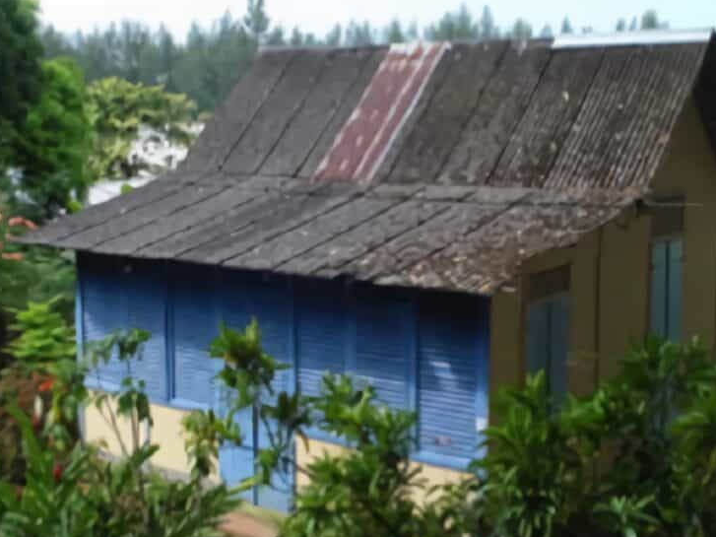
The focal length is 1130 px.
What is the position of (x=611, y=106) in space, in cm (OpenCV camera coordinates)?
(221, -141, 1000)

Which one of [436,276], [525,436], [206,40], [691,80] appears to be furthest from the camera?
[206,40]

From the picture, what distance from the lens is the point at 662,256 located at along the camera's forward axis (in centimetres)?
1064

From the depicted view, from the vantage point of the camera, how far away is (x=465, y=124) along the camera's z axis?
1059 centimetres

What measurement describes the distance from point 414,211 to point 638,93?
224cm

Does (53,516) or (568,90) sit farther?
(568,90)

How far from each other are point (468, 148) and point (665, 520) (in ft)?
16.9

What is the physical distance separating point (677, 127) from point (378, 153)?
2.73m

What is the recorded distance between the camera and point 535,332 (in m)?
8.91

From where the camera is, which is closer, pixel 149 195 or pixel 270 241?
pixel 270 241

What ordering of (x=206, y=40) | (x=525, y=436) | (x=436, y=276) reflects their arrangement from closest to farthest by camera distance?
(x=525, y=436) → (x=436, y=276) → (x=206, y=40)

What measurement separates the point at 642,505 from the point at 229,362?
236 centimetres

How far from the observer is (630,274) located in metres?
10.2

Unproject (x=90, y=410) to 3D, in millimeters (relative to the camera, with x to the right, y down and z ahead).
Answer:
(-2609, 1382, 10869)

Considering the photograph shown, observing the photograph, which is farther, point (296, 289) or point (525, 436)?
point (296, 289)

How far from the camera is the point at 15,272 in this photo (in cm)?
1317

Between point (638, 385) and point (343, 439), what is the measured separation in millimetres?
3717

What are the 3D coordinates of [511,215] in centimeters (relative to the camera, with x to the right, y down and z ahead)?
(124, -43, 917)

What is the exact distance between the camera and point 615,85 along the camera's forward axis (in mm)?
10151

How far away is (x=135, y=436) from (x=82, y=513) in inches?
26.4

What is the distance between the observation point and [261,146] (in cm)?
1160

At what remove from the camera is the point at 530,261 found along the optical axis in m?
8.63

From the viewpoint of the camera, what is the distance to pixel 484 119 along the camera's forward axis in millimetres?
10544
